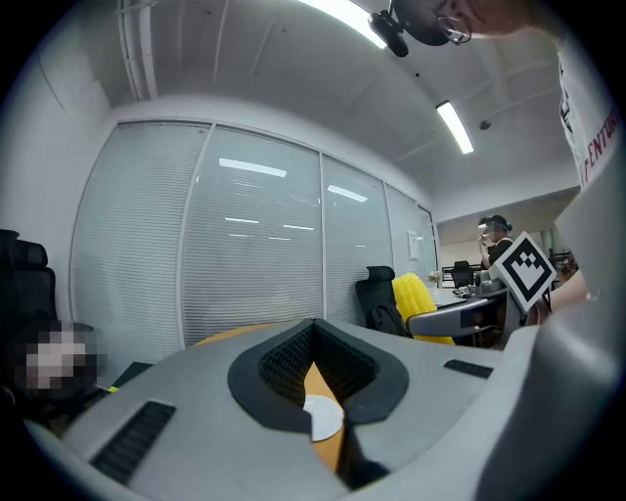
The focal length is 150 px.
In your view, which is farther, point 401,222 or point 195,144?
point 401,222

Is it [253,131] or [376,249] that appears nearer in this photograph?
[253,131]

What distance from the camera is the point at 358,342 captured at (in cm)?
7.5

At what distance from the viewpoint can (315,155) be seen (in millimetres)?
1406

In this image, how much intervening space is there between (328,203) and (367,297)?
0.977 metres

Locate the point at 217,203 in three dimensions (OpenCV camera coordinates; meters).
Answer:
(-0.685, -0.329, 0.928)

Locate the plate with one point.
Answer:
[324, 418]

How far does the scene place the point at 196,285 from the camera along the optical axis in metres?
0.804

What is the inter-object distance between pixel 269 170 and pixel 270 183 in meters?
0.126

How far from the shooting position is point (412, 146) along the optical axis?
7.580 feet

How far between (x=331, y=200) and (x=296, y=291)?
910 millimetres

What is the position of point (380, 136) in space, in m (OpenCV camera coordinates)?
(1.244, -2.092, 2.216)

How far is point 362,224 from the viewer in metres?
1.571

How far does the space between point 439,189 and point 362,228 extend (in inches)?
122.05

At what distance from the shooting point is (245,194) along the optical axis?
3.389ft

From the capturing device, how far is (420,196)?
2.653 metres

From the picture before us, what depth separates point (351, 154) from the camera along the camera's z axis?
1715 mm

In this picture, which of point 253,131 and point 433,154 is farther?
point 433,154
